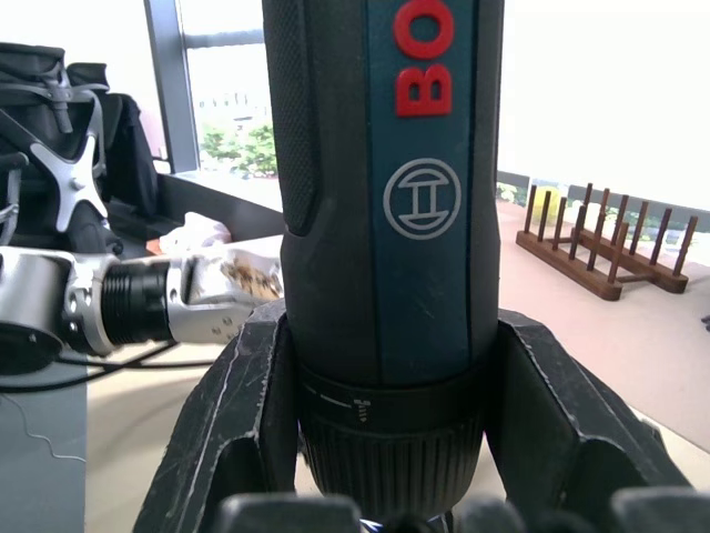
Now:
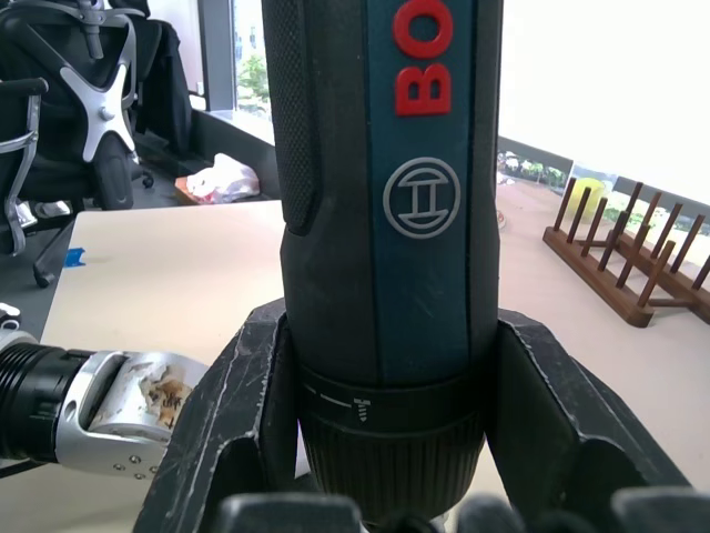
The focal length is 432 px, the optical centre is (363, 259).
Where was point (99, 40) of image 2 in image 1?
[67, 115]
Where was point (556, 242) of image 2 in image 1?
[528, 242]
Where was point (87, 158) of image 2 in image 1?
[60, 228]
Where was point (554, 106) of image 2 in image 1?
[502, 131]
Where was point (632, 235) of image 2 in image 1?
[592, 229]
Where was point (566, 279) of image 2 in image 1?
[543, 271]
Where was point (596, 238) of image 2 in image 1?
[562, 235]
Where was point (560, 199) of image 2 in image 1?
[524, 206]
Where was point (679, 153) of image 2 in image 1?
[616, 158]
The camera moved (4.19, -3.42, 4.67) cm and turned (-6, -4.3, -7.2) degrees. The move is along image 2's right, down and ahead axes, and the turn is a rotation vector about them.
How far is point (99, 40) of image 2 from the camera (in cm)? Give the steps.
In image 1: (67, 115)
Lens distortion: too large to triangulate
Depth ≈ 128.8 cm
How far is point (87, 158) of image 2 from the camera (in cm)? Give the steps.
In image 1: (60, 228)
Lens distortion: too large to triangulate
Depth ≈ 134.9 cm
